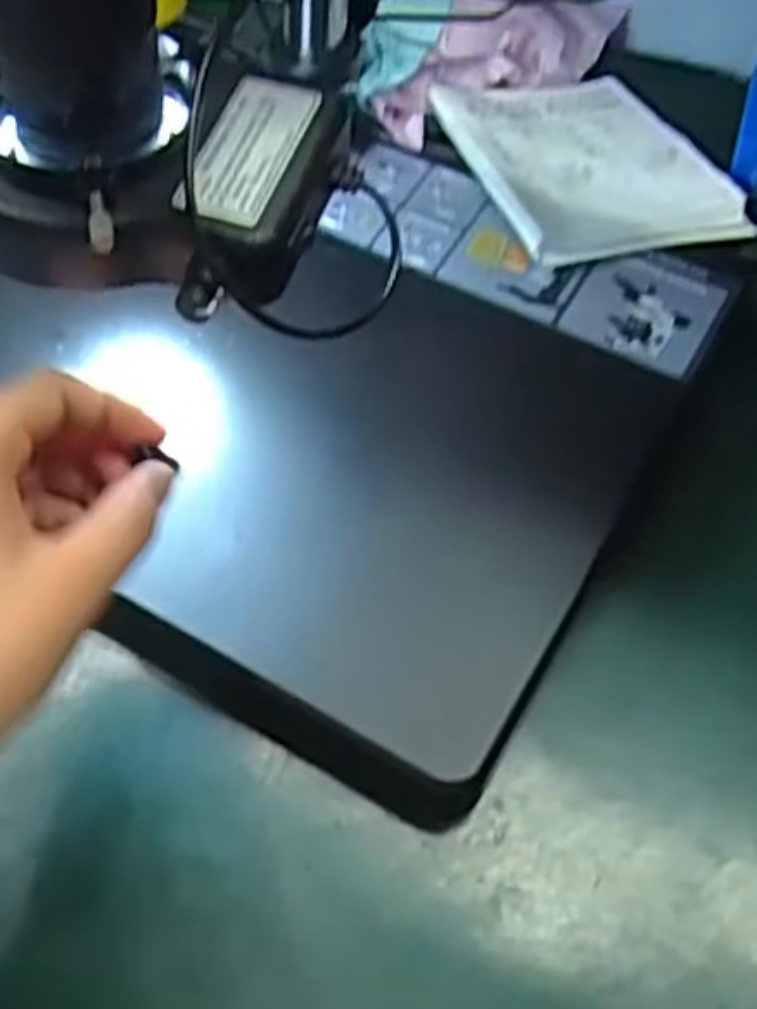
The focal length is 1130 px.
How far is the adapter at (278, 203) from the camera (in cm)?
32.1
